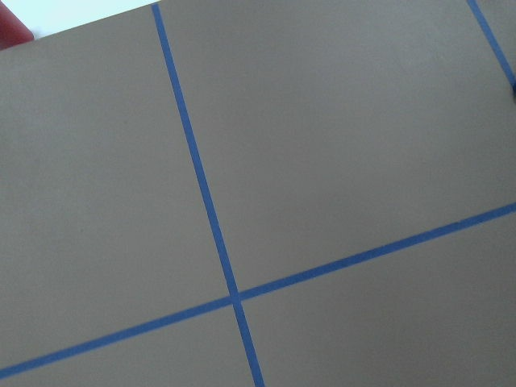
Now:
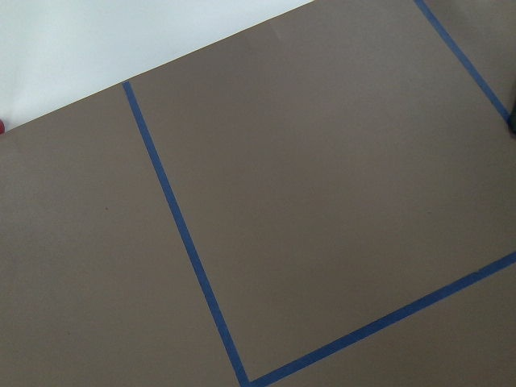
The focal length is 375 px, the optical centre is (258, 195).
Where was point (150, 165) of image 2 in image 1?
[169, 87]
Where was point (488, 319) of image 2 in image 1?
[461, 265]
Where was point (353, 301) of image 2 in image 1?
[341, 233]
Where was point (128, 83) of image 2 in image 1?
[157, 5]
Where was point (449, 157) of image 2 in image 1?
[453, 115]
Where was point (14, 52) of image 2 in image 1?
out of view
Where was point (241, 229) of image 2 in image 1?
[248, 157]
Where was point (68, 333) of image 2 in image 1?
[80, 228]
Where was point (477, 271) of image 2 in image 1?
[459, 221]
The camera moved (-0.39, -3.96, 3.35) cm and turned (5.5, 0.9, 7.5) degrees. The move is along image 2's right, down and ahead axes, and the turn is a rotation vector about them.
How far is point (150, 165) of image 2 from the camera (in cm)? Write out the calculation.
Match in image 1: (169, 87)
Lens distortion: small
Corrected for the turn = (169, 87) rotated by (-5.5, -0.9, -7.5) degrees = (154, 137)
Parallax in y = 137 - 165 = -28 px
Pixels from centre = 137 - 195 = -58 px
Depth = (focal length * move down - pixels from centre * move ahead) / parallax = (375 * (-3.96) - (-58) * 3.35) / (-28) = (-1485 - (-194.3)) / (-28) = -1290.7 / (-28) = 46.1 cm
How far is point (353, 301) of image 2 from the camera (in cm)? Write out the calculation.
Match in image 1: (341, 233)
Lens distortion: small
Corrected for the turn = (341, 233) rotated by (-5.5, -0.9, -7.5) degrees = (343, 259)
Parallax in y = 259 - 301 = -42 px
Pixels from centre = 259 - 195 = 64 px
Depth = (focal length * move down - pixels from centre * move ahead) / parallax = (375 * (-3.96) - 64 * 3.35) / (-42) = (-1485 - 214.4) / (-42) = -1699.4 / (-42) = 40.5 cm
